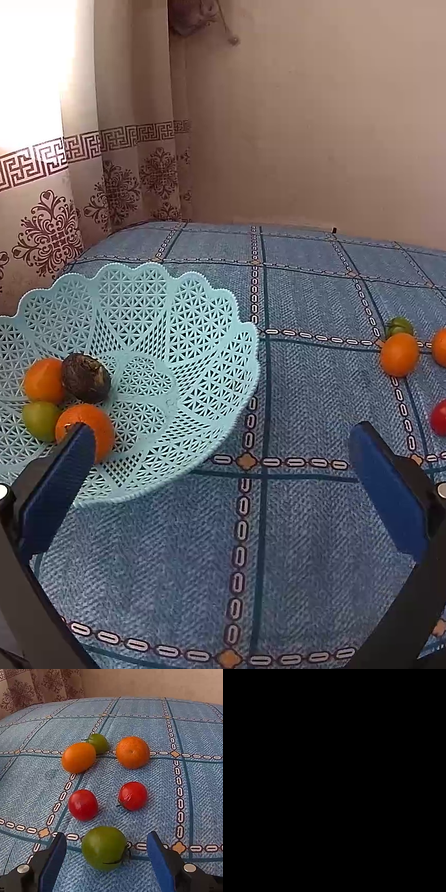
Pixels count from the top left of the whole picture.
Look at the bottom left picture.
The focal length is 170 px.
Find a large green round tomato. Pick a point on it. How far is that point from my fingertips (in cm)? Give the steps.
Where the fingertips would meet: pixel (107, 838), depth ≈ 12.9 cm
Large green round tomato: pixel (103, 848), depth ≈ 11.2 cm
Ahead = object depth - fingertip depth = 11.2 - 12.9 = -1.7 cm
Right of the fingertips ≈ -0.3 cm
Down from the fingertips ≈ 0.2 cm
Total distance = √(ahead² + right² + down²) = √((-1.7)² + (-0.3)² + 0.2²) = 1.7 cm
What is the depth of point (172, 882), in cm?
6.7
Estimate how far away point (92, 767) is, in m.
0.212
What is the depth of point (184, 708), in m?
0.323
